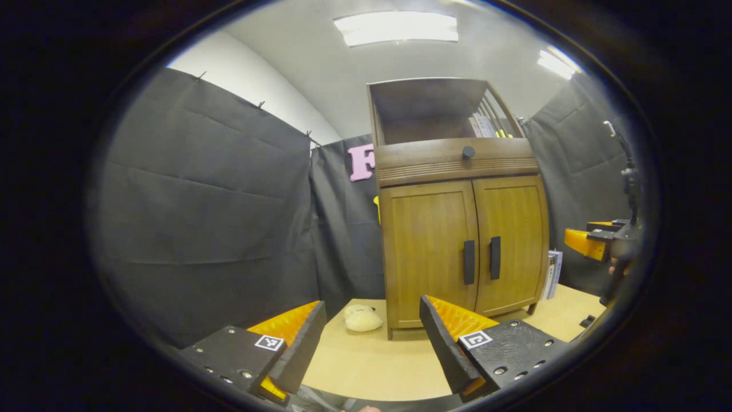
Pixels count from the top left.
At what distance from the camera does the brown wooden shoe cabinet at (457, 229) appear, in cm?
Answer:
Approx. 48.8 centimetres
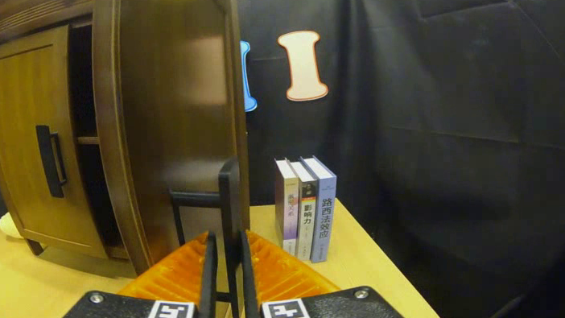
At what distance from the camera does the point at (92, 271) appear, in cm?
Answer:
Approx. 44.5 centimetres
